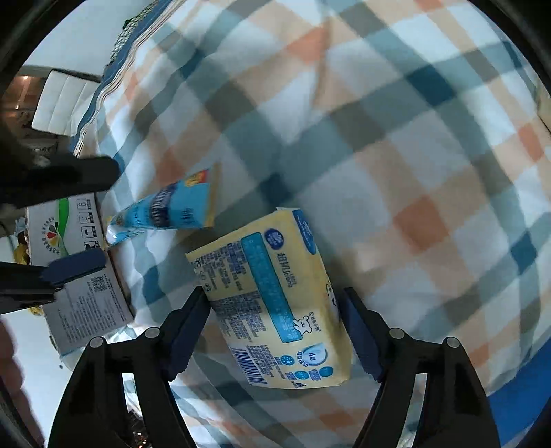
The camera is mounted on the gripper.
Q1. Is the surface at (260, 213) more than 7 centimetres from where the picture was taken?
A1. yep

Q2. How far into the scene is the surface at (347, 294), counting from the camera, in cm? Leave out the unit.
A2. 10.8

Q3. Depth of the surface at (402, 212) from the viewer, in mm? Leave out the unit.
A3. 109

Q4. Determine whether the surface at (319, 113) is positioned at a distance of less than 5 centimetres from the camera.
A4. nope

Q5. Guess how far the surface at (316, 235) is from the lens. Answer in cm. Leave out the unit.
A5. 12.6

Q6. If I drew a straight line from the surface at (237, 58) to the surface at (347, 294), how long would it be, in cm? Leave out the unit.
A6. 17.9

